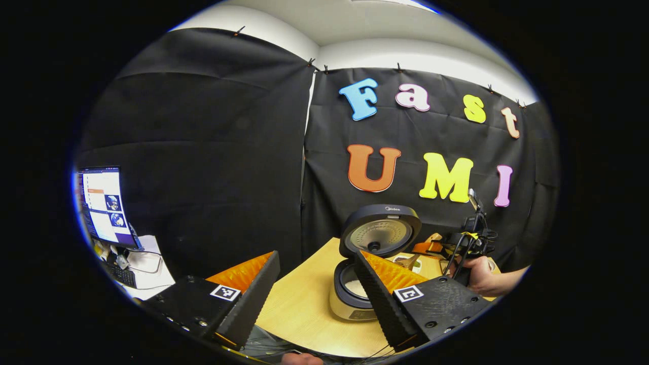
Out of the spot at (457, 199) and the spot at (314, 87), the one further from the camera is the spot at (314, 87).
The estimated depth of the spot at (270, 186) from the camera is 0.833 m.
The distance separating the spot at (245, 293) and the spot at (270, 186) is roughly 0.806 m.
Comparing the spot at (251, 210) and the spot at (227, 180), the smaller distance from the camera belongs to the spot at (227, 180).
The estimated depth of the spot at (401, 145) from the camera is 0.840 m.
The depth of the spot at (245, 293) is 0.066 m.
